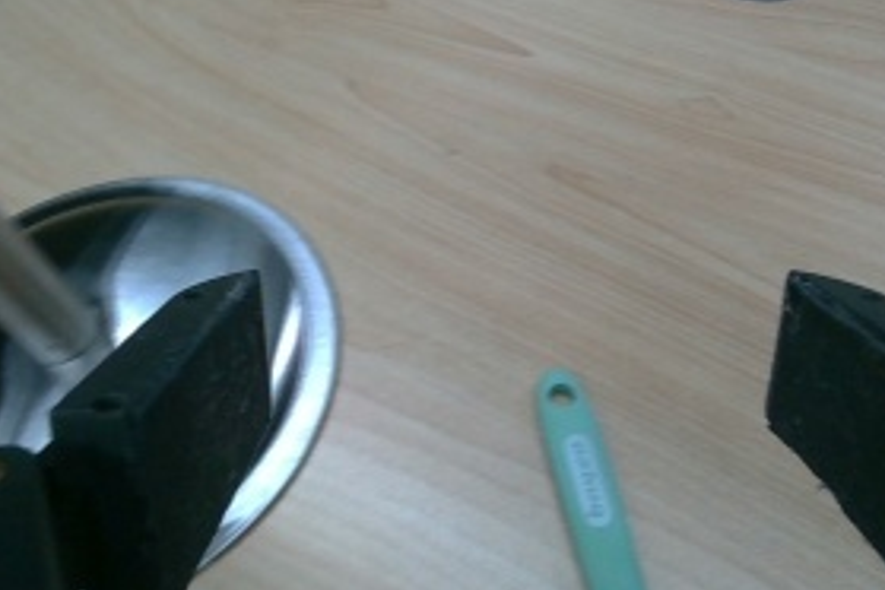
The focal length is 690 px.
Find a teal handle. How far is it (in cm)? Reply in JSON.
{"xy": [578, 452], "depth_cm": 18.2}
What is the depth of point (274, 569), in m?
0.173
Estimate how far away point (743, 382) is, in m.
0.197
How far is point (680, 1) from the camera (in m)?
0.301
